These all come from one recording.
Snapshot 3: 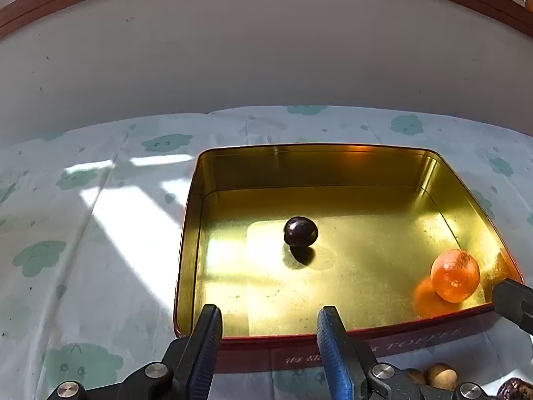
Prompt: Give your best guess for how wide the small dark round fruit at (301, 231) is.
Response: about 2.6 centimeters

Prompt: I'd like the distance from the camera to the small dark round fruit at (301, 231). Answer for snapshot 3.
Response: about 22.9 centimeters

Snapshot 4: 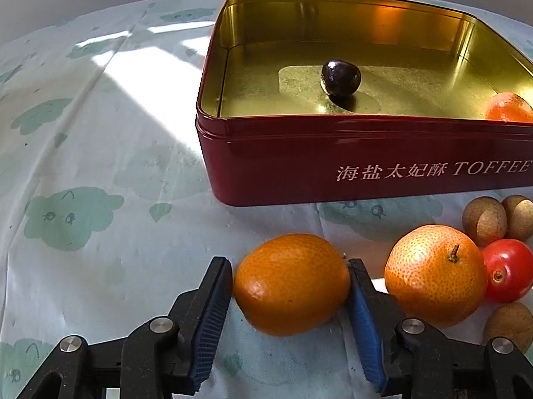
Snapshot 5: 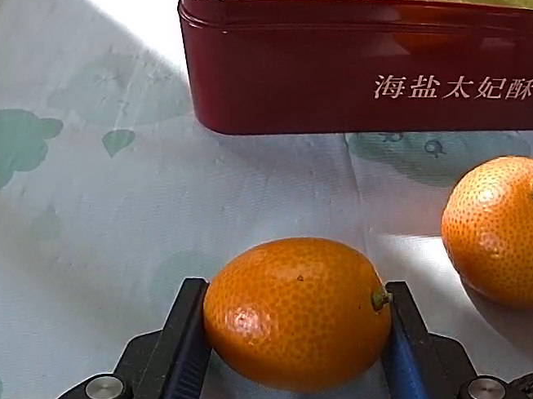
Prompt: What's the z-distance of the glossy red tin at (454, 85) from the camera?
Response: about 15.3 centimeters

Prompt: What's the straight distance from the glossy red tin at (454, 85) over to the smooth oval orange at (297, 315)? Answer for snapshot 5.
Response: about 9.6 centimeters

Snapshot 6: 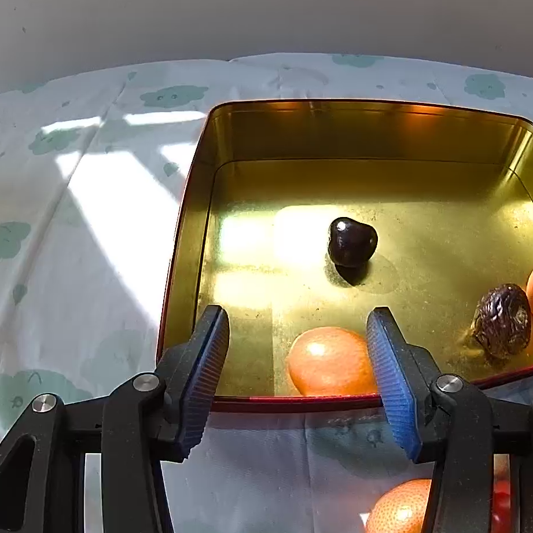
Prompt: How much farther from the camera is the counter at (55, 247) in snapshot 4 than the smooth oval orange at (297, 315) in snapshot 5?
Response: 3.6 centimeters

